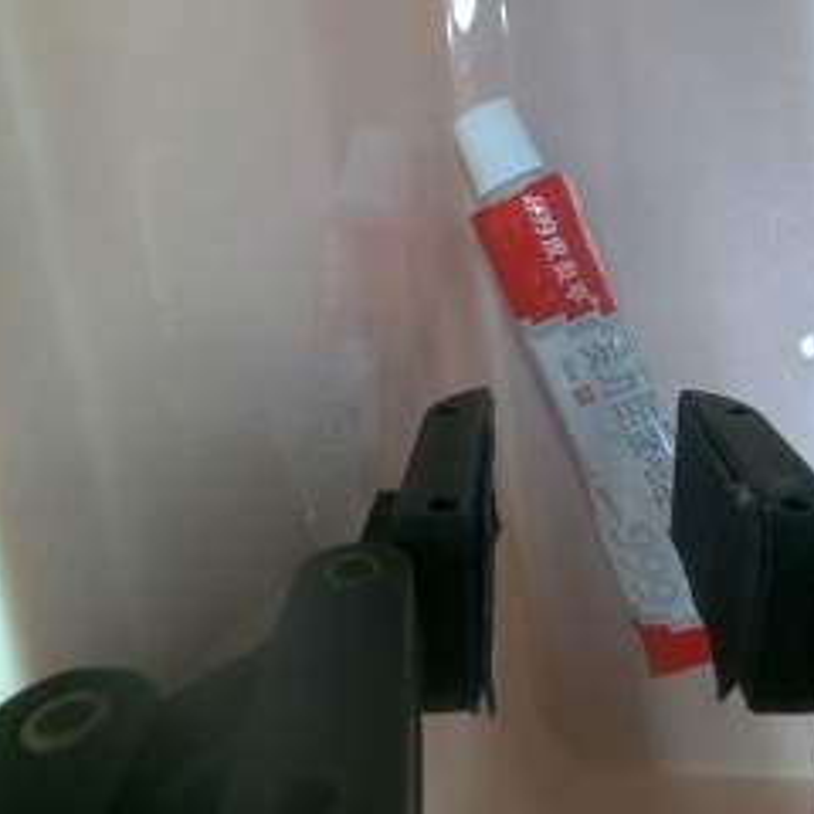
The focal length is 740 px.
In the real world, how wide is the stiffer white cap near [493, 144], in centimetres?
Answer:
1.3 centimeters.
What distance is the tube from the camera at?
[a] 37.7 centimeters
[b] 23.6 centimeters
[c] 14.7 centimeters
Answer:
[c]
